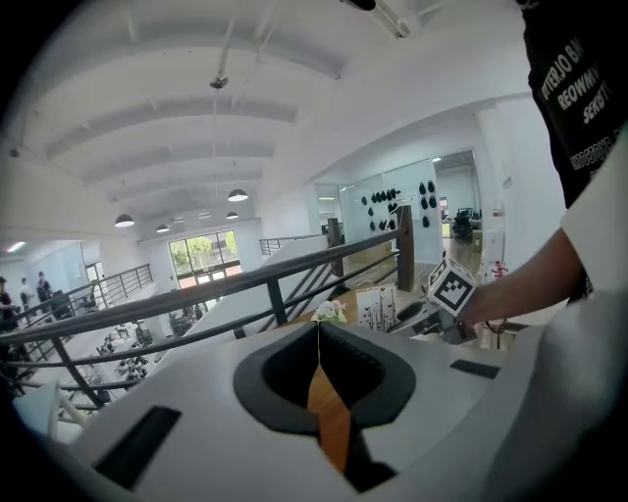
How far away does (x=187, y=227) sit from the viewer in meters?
4.276

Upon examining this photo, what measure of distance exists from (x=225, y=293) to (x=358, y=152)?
2.401 m

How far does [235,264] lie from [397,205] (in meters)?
6.206

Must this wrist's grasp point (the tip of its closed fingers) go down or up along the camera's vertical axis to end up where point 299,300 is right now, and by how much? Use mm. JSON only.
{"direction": "down", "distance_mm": 238}

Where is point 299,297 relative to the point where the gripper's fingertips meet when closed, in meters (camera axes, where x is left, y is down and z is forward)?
(0.100, 0.222, 0.717)

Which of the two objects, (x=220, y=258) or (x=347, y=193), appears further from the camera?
(x=220, y=258)

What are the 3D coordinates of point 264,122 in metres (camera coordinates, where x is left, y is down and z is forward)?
(1.141, -2.858, 2.594)

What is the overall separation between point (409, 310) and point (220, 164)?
5.236 m

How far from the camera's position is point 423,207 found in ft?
9.215

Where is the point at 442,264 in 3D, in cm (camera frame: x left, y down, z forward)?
(-25.1, 2.9, 24.1)

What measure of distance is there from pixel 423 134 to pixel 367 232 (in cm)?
298.5

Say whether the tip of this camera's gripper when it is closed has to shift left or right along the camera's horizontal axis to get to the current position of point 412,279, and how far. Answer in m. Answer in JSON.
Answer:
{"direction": "right", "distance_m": 1.249}

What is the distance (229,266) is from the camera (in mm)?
5684

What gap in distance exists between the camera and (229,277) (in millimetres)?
613

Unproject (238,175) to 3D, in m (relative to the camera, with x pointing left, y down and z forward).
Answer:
(2.662, -2.609, 4.487)

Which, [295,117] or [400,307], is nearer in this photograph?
[400,307]

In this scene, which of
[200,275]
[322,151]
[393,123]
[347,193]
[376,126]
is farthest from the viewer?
[200,275]

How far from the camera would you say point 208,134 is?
2407 millimetres

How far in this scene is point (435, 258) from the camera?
9.226 feet

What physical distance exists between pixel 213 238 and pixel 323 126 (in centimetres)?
543.6

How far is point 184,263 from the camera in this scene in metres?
4.744

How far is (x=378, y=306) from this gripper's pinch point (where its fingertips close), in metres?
0.220

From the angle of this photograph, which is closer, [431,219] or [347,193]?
[431,219]

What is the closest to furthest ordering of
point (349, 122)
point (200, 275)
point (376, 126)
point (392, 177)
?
1. point (376, 126)
2. point (349, 122)
3. point (392, 177)
4. point (200, 275)

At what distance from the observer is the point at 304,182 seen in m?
3.134

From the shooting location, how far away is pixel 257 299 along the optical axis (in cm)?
204.4

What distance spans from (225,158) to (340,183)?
11.351 ft
